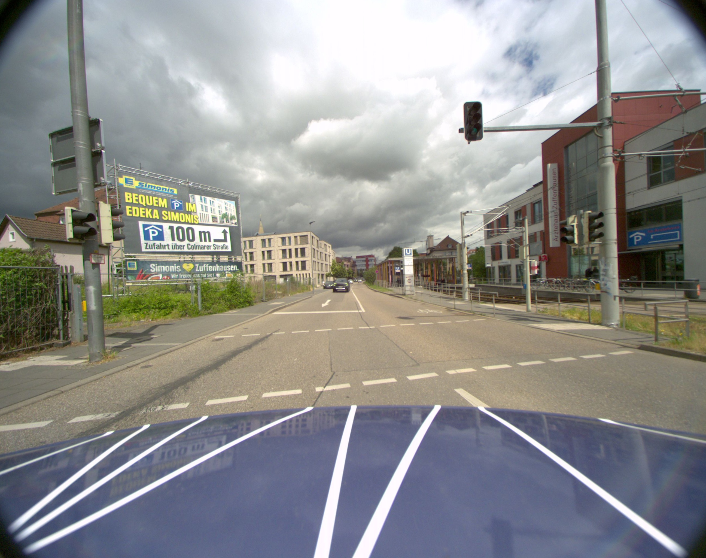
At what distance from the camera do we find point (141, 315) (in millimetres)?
10997

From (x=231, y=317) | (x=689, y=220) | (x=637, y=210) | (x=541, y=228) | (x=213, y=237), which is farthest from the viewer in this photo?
(x=541, y=228)

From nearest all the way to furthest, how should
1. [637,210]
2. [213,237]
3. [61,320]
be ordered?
[61,320] → [213,237] → [637,210]

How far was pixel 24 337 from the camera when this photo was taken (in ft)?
18.6

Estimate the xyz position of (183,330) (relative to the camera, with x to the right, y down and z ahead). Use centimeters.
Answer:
(-596, 170, 866)

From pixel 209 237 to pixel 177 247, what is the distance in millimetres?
1755

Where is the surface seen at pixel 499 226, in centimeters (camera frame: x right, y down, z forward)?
(2349, -898, 4015)

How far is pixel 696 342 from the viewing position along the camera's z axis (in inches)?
216

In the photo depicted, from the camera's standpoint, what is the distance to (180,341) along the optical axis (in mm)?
7136

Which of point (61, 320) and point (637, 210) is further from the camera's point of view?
point (637, 210)

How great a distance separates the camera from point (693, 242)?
16.9 m

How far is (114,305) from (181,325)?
15.9 ft

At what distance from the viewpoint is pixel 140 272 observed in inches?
502

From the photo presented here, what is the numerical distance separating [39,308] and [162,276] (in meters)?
8.16

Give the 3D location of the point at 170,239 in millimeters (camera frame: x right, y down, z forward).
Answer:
(-10144, -2340, 13662)

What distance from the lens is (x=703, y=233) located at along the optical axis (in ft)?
54.1

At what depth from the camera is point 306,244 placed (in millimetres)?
64829

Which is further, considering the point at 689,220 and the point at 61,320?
the point at 689,220

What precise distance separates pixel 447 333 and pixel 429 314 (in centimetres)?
410

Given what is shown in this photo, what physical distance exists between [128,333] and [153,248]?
664 centimetres

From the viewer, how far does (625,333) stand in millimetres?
6759

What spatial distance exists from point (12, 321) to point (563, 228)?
14084mm
